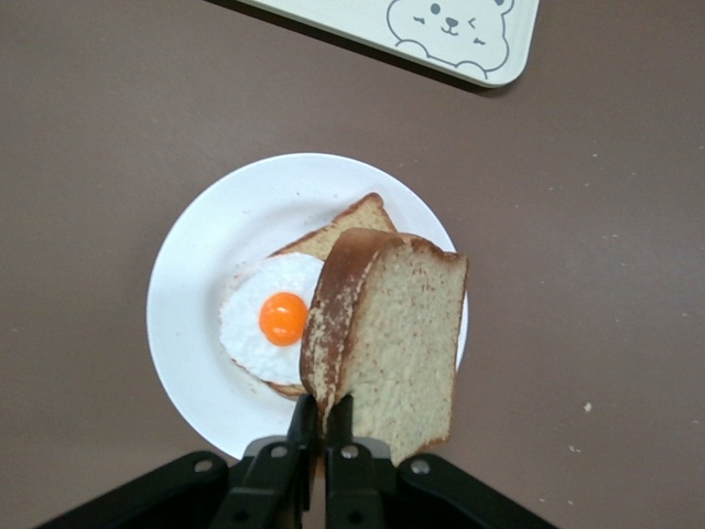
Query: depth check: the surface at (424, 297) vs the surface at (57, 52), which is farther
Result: the surface at (57, 52)
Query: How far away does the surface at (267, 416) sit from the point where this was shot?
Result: about 11.9 inches
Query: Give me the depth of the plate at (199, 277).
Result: about 11.7 inches
